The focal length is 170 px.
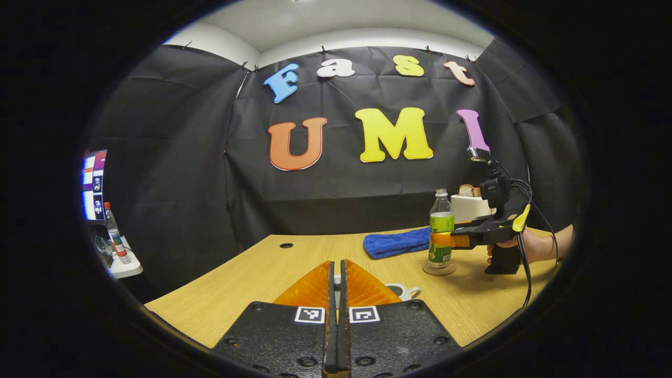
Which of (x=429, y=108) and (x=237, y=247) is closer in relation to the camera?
(x=429, y=108)

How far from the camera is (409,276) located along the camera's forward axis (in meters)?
0.32

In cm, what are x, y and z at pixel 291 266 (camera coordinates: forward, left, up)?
(42.1, 12.8, -23.5)

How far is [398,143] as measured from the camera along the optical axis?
0.69 m

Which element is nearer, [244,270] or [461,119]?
[244,270]

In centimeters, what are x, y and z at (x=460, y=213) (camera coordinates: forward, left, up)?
(51.6, -48.1, -8.8)

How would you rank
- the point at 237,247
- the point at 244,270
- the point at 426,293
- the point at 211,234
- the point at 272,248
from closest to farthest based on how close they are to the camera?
the point at 426,293, the point at 244,270, the point at 272,248, the point at 211,234, the point at 237,247

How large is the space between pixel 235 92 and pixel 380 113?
94.1 centimetres

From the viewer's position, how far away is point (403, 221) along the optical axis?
69.1 centimetres

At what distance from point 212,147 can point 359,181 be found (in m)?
0.78

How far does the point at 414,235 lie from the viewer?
0.52 metres

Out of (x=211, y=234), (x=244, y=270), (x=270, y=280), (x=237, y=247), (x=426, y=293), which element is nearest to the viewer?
(x=426, y=293)

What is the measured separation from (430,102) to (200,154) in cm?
120.5

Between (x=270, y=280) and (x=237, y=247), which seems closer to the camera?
(x=270, y=280)

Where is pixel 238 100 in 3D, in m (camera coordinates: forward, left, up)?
(0.782, 0.628, 0.676)

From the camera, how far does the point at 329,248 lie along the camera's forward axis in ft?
1.87

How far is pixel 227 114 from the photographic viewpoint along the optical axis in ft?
2.43

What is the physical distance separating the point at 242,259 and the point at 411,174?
0.75 m

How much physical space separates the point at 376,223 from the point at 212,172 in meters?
0.85

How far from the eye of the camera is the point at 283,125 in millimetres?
781

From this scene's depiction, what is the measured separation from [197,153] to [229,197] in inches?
12.80

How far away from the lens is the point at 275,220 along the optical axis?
0.77 metres

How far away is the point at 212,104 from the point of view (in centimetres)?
62.8
